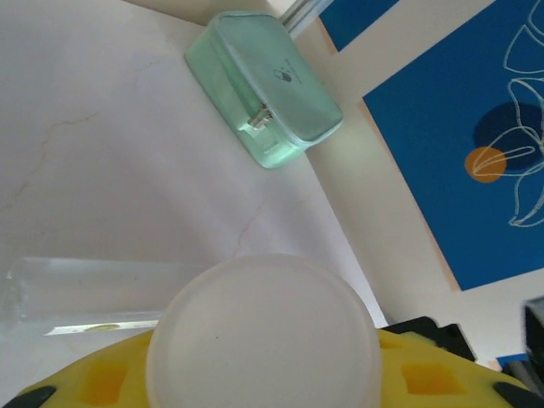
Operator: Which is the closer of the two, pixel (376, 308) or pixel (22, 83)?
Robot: pixel (22, 83)
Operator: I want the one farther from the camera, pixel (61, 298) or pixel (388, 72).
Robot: pixel (388, 72)
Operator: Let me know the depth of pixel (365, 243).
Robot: 78 cm
